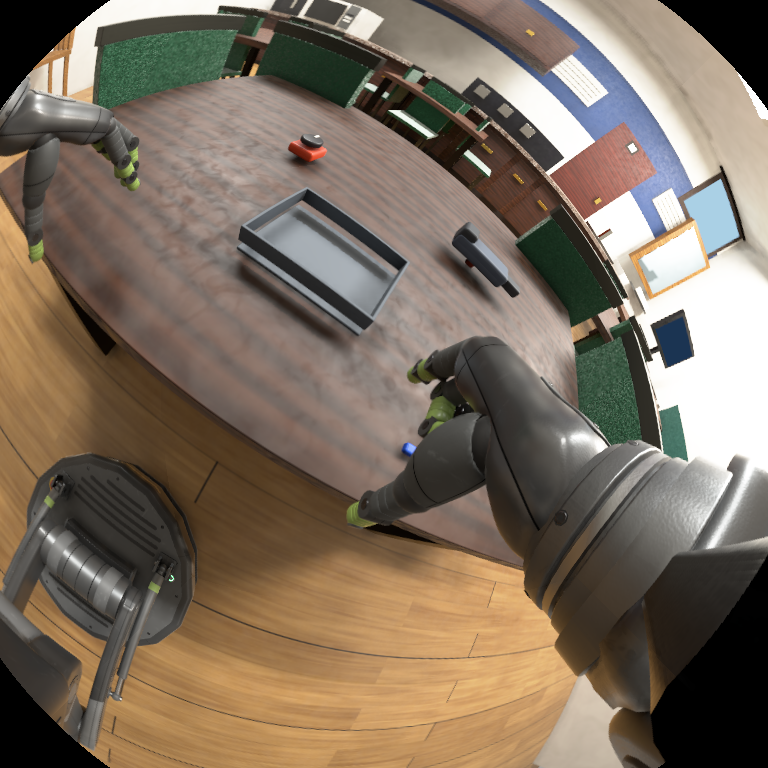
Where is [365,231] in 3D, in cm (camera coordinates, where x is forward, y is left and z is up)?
(34.0, 2.5, 20.2)

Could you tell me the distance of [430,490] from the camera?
4.15 inches

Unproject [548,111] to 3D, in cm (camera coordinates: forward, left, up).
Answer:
(221.4, -235.9, 390.7)

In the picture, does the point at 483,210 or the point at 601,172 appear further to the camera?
the point at 601,172

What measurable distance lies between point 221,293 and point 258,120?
0.475 m

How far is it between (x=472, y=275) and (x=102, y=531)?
1.025m

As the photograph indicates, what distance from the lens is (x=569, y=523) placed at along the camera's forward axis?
0.164 feet

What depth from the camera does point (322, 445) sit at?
25.9cm

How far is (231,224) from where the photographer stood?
10.82 inches

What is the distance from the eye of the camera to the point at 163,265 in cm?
21.7

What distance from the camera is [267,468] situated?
0.880 m

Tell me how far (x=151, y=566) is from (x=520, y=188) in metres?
4.229

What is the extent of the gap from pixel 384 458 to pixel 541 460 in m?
0.233

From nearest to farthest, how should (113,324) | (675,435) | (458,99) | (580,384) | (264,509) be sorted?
1. (113,324)
2. (580,384)
3. (264,509)
4. (458,99)
5. (675,435)

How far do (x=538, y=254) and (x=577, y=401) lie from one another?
1.582ft

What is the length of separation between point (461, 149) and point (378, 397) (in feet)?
9.321

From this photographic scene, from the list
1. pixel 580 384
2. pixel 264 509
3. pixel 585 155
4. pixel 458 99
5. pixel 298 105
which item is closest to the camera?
pixel 298 105

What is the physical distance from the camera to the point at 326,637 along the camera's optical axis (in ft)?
2.435

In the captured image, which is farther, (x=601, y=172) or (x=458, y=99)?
(x=601, y=172)

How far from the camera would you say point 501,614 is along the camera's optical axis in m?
1.171

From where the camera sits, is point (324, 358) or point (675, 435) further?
point (675, 435)

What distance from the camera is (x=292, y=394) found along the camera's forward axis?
0.851 ft

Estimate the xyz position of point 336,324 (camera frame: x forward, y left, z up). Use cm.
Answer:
(31.1, 5.3, 6.7)
